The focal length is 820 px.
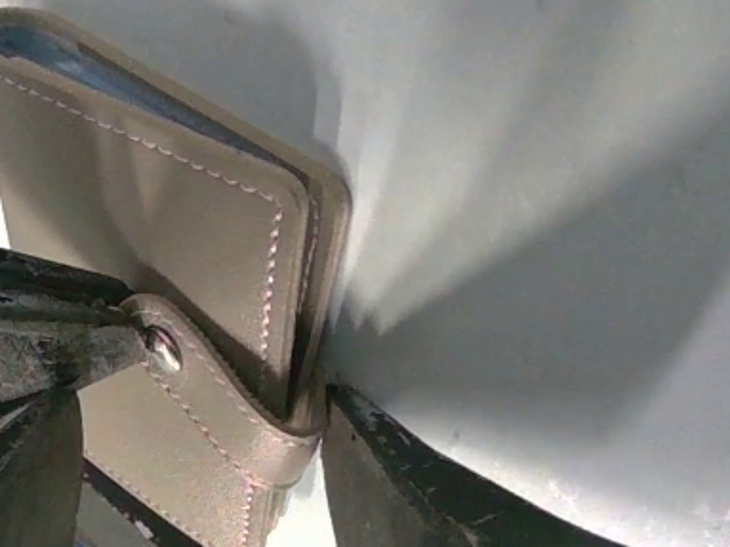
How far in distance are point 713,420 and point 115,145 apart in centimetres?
8.9

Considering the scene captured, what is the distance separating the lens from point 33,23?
13.8 centimetres

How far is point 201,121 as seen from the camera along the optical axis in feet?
0.418

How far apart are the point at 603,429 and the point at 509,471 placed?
0.021 meters

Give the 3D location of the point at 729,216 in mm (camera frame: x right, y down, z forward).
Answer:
(36, -6, 93)

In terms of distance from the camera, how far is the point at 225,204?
118mm

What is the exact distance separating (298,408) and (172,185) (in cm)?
4.6

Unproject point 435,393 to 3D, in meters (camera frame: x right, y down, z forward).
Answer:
(0.010, 0.019, 0.133)

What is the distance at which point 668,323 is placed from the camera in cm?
10.3

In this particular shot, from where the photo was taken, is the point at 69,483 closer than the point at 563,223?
No

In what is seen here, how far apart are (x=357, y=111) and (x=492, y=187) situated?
2.1cm

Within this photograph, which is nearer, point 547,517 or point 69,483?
point 547,517

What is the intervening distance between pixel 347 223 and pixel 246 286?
0.018 m

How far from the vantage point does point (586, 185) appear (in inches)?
3.94

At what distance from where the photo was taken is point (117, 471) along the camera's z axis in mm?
183

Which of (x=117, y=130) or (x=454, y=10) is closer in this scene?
(x=454, y=10)

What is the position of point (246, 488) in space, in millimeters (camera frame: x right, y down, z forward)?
(-23, 41, 154)

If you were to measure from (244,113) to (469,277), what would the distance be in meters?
0.042

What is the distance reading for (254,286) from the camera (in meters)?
0.124

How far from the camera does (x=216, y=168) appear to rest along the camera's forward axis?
116 millimetres

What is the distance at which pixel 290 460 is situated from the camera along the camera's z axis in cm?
14.3
